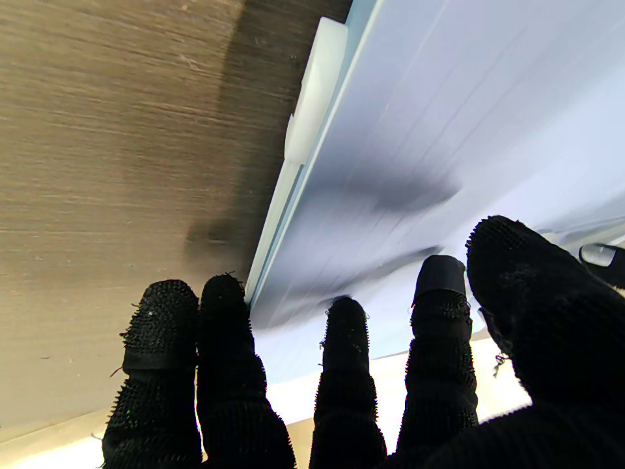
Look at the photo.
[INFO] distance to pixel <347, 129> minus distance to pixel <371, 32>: 2.0 centimetres
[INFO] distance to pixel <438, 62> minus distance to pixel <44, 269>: -5.7 centimetres
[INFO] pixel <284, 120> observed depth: 9.9 centimetres
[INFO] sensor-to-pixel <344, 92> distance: 8.0 centimetres
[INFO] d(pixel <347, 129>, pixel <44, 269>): 12.3 centimetres
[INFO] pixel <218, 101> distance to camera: 9.0 centimetres
